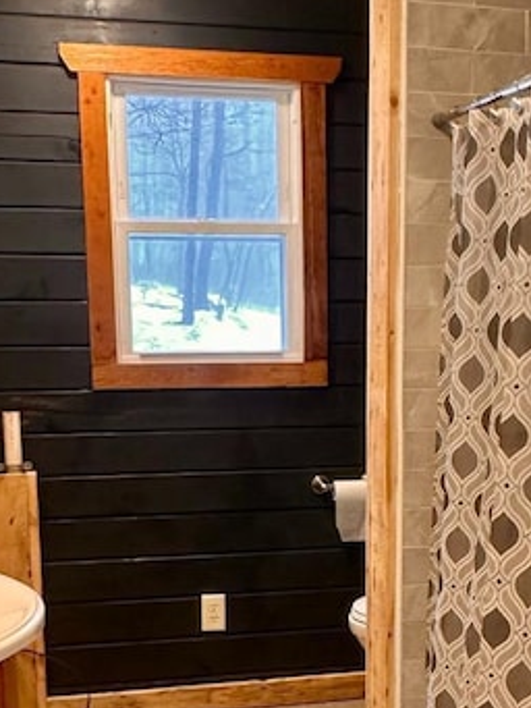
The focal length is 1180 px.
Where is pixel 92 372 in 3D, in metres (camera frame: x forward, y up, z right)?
(3.76, -0.07, -0.52)

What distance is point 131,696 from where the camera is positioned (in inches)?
151

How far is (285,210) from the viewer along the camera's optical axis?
3887 mm

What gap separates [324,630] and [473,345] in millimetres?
1738

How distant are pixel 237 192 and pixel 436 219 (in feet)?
3.45

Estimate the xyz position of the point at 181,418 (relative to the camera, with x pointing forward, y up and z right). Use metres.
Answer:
(3.81, -0.21, -0.26)

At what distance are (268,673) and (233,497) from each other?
2.05ft

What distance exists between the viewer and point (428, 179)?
2960 millimetres

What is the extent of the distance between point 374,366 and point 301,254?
87cm

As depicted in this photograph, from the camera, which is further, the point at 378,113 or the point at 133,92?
the point at 133,92

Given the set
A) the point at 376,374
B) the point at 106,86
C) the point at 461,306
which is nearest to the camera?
the point at 461,306

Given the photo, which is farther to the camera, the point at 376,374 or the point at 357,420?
the point at 357,420

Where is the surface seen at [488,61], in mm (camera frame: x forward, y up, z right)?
(2974, 705, 549)

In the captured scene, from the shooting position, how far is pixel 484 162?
2512 millimetres

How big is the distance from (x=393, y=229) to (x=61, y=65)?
1.27 meters

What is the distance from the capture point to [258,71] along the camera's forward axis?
12.4ft

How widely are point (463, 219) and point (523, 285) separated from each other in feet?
1.28

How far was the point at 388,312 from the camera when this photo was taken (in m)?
3.03

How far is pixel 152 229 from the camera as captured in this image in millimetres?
3838

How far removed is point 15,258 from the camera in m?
3.74

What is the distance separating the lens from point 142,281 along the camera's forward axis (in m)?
3.85

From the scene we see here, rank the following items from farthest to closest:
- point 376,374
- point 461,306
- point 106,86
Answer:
1. point 106,86
2. point 376,374
3. point 461,306

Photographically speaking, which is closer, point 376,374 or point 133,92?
point 376,374
